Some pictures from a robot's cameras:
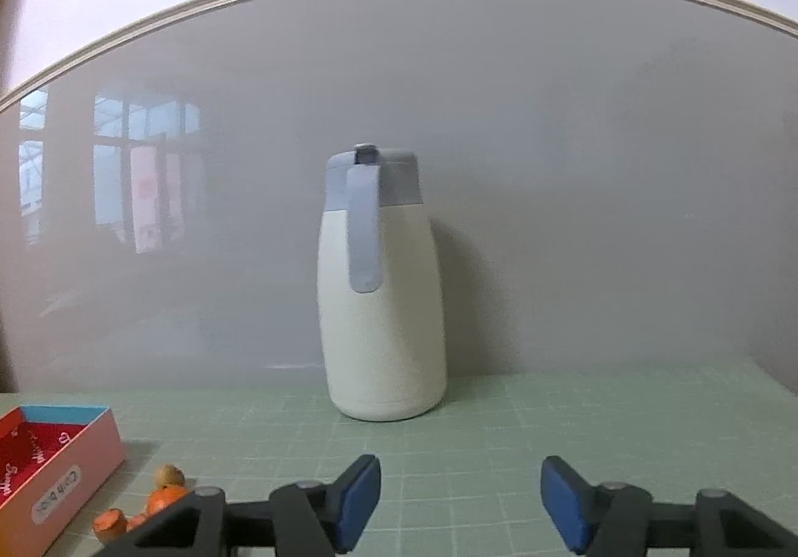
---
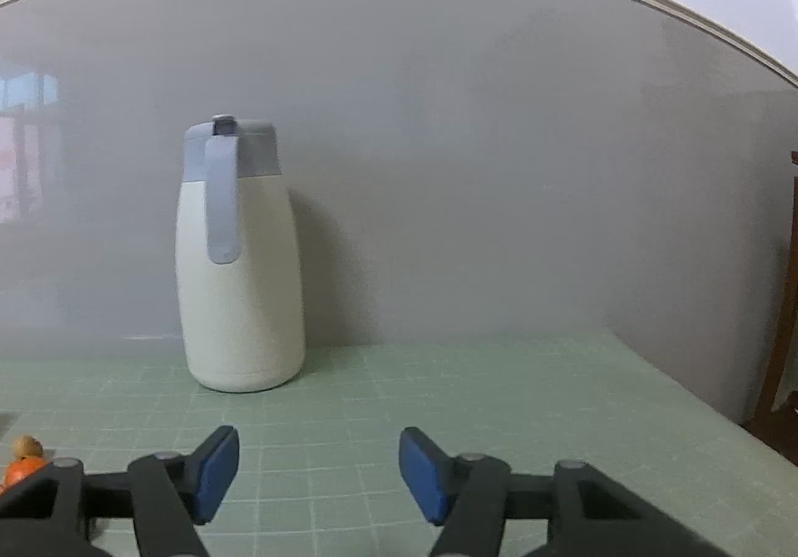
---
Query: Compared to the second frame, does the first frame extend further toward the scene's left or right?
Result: left
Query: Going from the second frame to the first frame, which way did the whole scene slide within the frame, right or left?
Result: right
